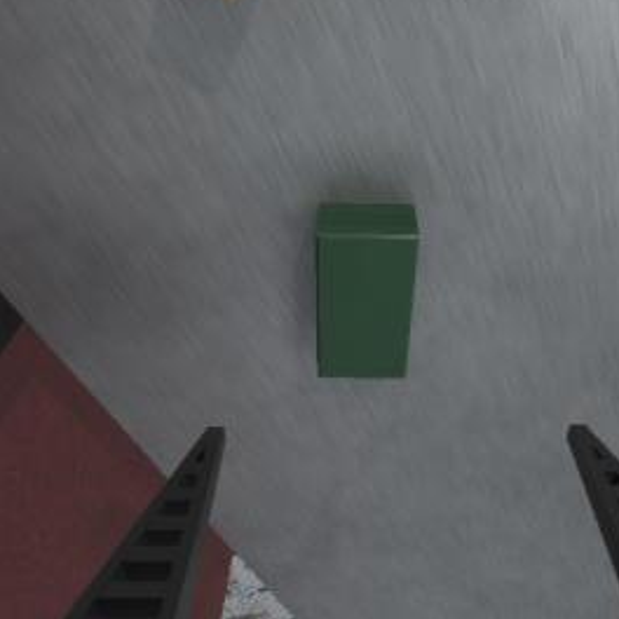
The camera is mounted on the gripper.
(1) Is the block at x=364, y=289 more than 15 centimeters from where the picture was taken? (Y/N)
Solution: Y
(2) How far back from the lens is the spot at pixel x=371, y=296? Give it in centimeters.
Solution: 23.0 centimeters
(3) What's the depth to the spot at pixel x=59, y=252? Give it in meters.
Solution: 0.257 meters
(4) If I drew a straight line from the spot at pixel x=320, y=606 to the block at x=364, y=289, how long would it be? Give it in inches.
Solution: 11.9 inches
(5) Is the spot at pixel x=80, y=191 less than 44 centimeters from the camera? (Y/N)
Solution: Y
